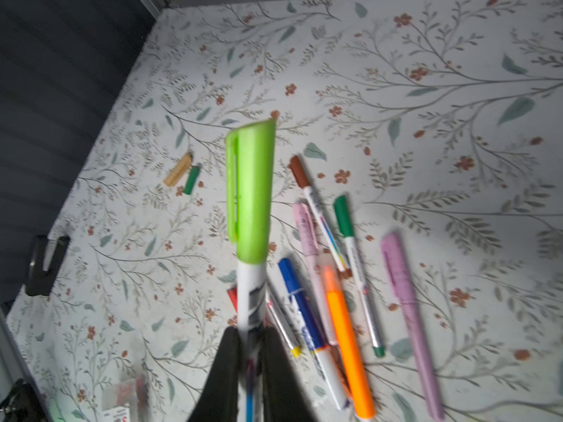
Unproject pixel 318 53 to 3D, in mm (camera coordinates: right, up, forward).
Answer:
(48, 202, 327)

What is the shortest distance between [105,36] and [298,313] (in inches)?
25.24

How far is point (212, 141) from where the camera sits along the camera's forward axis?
352mm

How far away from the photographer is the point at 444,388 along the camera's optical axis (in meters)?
0.21

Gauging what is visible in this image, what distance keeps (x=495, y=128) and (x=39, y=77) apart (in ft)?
2.27

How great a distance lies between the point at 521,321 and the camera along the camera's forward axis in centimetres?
20.7

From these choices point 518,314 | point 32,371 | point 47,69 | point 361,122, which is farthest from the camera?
point 47,69

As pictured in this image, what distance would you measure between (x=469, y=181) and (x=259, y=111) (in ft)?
0.82

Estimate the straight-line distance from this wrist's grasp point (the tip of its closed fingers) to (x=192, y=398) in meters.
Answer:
0.25

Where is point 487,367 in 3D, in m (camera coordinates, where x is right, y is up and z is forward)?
(0.156, -0.112, 0.206)

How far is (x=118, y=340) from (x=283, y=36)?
1.596ft

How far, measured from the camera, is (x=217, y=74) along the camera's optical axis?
0.38 meters

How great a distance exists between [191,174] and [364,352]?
0.29 m

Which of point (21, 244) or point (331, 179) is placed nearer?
point (331, 179)

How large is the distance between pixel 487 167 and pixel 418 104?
0.09 metres

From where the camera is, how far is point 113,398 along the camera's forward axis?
270mm

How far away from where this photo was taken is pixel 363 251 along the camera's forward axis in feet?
0.82

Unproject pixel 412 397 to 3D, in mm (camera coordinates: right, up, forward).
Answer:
(106, -144, 213)

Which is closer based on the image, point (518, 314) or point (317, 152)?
point (518, 314)

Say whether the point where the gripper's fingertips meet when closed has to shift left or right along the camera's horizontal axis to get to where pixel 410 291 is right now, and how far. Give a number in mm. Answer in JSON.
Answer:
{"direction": "right", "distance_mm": 123}

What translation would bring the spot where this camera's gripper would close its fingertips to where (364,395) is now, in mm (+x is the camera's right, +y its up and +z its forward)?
(81, -97, 117)

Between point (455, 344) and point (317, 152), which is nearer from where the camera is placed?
point (455, 344)

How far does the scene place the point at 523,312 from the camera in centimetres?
20.8

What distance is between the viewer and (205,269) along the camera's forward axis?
302 mm

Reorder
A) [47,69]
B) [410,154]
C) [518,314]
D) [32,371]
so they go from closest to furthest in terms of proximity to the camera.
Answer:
[518,314] → [410,154] → [32,371] → [47,69]

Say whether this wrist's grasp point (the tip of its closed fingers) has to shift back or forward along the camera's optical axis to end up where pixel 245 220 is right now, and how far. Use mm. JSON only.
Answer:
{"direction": "back", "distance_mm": 23}

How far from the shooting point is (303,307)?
9.40 inches
